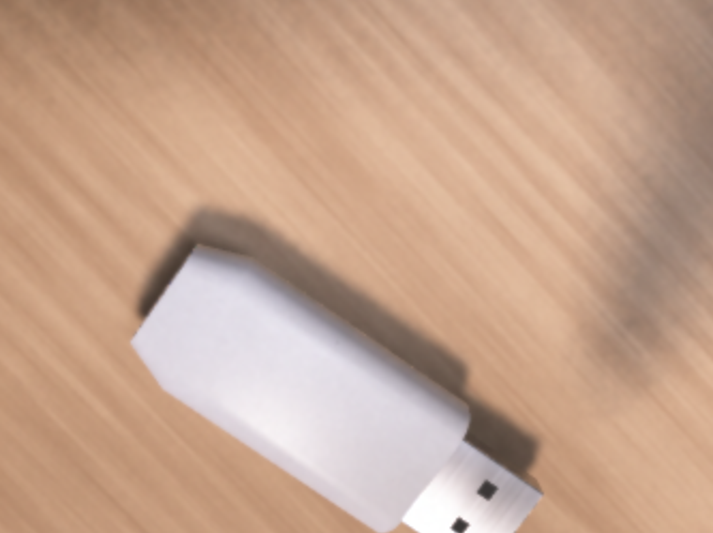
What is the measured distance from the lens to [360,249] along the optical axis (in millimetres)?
131

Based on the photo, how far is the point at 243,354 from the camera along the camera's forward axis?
12.5 centimetres

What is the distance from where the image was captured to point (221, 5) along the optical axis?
12.5 cm

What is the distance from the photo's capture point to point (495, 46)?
0.127m

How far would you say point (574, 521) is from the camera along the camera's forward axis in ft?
0.458

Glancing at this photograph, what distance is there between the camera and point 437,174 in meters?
0.130

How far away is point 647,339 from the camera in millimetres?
135

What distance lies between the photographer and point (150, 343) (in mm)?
125

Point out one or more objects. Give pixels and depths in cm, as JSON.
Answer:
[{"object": "plug", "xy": [330, 405], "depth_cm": 12.6}]

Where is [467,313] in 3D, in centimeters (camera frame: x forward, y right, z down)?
(13.4, 1.3, 0.5)
